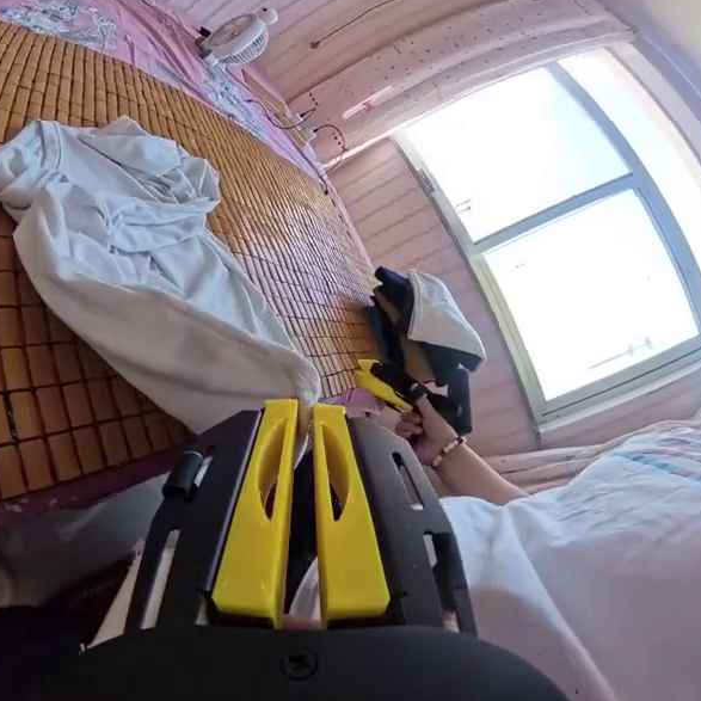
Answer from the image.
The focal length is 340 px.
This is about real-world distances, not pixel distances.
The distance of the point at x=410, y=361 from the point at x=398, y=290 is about 0.21 m.
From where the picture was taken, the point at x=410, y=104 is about 1.73 m away.
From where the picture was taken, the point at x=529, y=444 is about 1.70 m away.
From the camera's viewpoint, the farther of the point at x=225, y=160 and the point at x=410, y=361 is the point at x=410, y=361.
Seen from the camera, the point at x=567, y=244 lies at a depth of 1.77 m.
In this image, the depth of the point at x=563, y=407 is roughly 1.76 m.
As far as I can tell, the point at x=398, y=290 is 0.98 m from the camera.
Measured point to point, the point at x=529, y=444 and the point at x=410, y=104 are 2.07 m apart.
